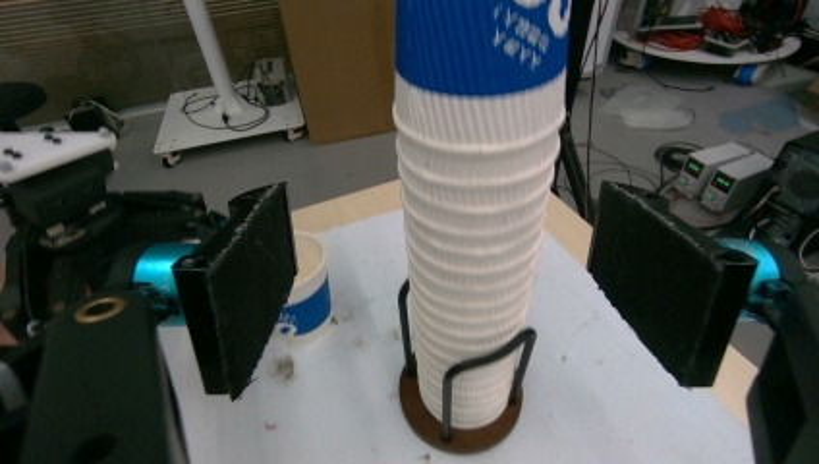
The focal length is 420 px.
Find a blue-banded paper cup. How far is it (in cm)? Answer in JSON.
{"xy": [302, 323], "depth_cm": 39.2}
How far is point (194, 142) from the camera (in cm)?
186.2
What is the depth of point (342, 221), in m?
0.578
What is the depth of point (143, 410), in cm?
4.9
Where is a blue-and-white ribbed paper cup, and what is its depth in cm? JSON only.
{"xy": [481, 49], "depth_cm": 14.4}
